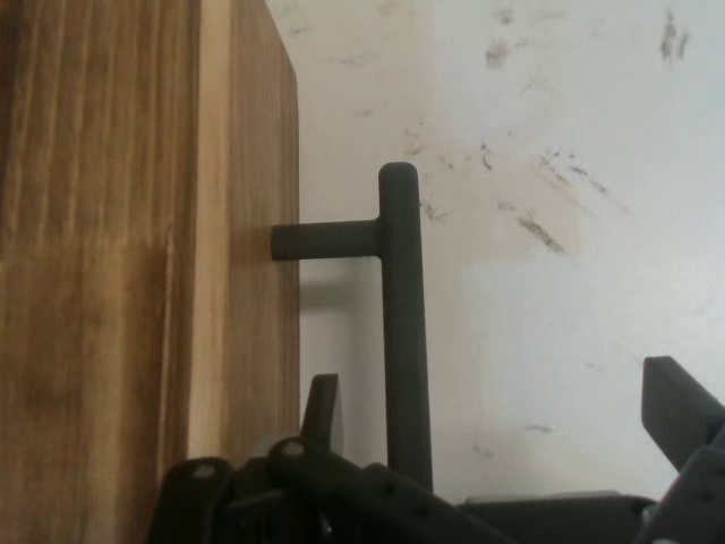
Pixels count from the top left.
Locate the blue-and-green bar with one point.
no blue-and-green bar visible
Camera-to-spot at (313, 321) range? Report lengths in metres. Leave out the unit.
0.310
